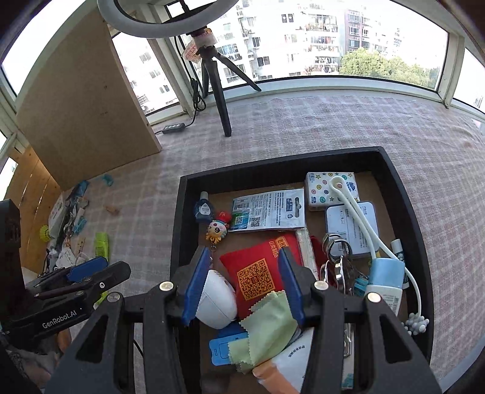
Up or down: where is the black tray at x=290, y=168 in the image relative to the pale green cloth at x=270, y=326?
A) down
B) up
=> B) up
versus the pale green cloth at x=270, y=326, is the small doll farther or closer in camera depth?
A) farther
B) closer
=> A) farther
Is the 1.3 cm opening of the gripper too small for the small doll?
A) No
B) Yes
=> B) Yes
